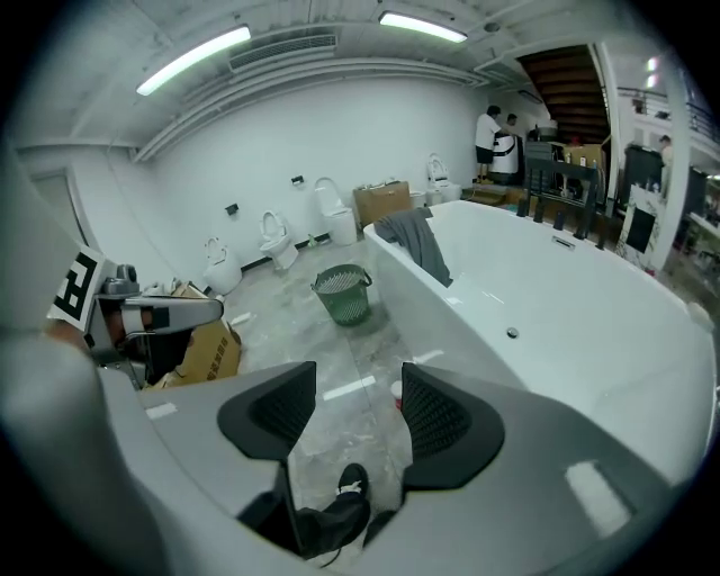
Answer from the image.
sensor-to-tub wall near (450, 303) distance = 34 centimetres
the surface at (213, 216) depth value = 207 centimetres
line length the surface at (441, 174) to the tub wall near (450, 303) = 332 centimetres
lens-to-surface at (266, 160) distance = 198 centimetres
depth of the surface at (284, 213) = 242 centimetres
